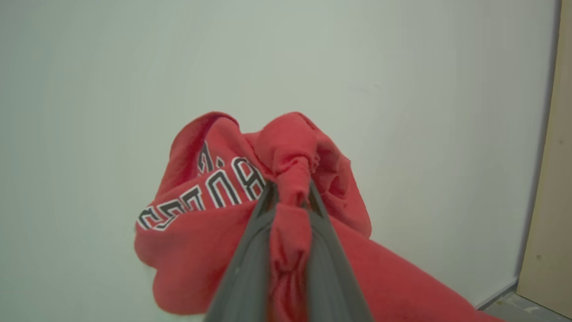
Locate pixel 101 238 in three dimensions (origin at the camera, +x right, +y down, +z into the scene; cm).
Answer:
(-28.4, 11.9, 35.0)

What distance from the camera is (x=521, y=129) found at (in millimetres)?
833

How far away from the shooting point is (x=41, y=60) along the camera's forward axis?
313 millimetres

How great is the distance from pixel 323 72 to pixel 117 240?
479 mm

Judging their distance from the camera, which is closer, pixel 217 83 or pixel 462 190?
pixel 217 83

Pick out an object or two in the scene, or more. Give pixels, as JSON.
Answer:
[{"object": "red garment", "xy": [201, 243]}]

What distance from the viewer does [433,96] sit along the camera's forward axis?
63.0 cm

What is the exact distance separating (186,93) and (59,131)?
186 millimetres

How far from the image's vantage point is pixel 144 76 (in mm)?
372

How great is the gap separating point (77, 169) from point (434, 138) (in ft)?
2.559

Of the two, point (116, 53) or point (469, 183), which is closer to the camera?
point (116, 53)

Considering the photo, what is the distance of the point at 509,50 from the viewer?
0.720 m

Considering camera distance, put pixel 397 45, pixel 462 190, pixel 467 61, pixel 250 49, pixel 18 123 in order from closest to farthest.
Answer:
pixel 18 123, pixel 250 49, pixel 397 45, pixel 467 61, pixel 462 190

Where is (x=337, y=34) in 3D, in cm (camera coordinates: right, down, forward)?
(10.6, -25.9, 50.3)

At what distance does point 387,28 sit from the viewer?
54.7cm

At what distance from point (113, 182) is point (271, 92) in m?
0.304

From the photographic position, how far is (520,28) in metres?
0.730

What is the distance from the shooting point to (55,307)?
32.4cm
